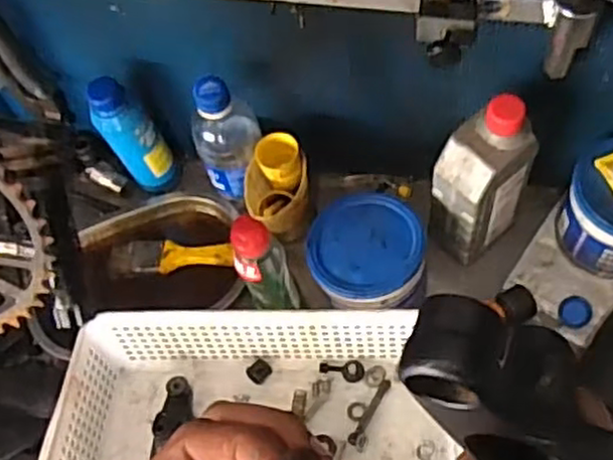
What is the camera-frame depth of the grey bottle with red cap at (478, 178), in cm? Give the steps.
Edge pixels: (510, 93), (452, 257)
Physical size across the line of sight ≈ 15.6 cm
Size in pixels = sqrt((510 - 452)^2 + (257 - 93)^2) = 174 px
Focal length ≈ 720 px
Distance = focal length * physical size / size in pixels = 720 * 15.6 / 174 = 64.6 cm
